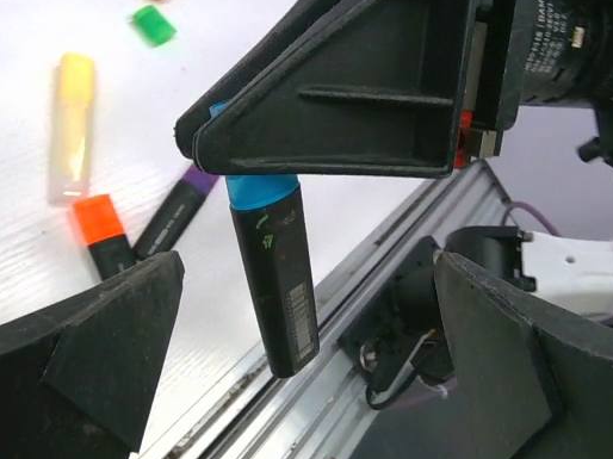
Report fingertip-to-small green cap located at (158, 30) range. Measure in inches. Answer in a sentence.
It's 13.9 in.
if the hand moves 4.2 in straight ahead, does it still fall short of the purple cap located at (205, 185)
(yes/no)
yes
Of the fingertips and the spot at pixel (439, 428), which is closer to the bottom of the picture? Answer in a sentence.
The spot at pixel (439, 428) is closer to the bottom edge than the fingertips.
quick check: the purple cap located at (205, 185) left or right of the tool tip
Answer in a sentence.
I'm going with left.
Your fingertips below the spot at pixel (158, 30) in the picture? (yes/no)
Yes.
